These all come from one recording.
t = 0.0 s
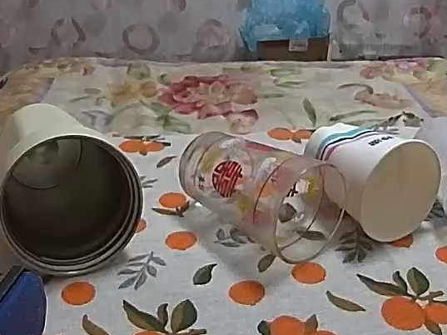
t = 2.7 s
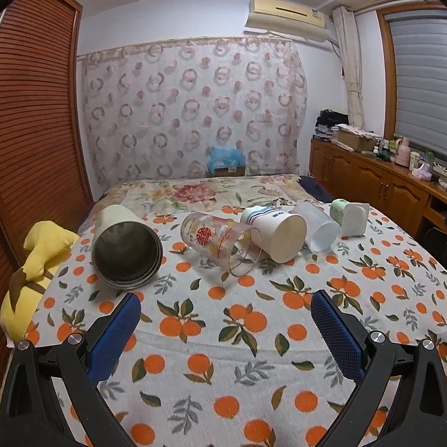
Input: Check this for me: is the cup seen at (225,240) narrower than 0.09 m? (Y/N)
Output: Y
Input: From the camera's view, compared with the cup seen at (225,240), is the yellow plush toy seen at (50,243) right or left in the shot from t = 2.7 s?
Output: left
